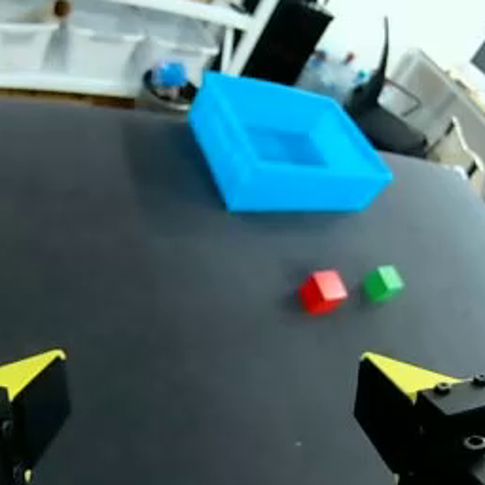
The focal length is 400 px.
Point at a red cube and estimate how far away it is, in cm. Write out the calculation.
Position in the image: (323, 288)
Endpoints: (301, 301), (342, 281)
Span in the image = sqrt((342 - 301)**2 + (301 - 281)**2) = 46 px
Physical span ~ 4.5 cm
Distance from the camera = focal length * physical span / span in the image = 400 * 4.5 / 46 = 39.1 cm
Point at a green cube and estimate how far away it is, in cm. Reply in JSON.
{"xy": [381, 283], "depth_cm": 41.3}
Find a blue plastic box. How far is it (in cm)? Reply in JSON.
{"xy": [285, 150], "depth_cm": 55.2}
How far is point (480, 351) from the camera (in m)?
0.445
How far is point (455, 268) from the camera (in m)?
0.555
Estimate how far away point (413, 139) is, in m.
1.586
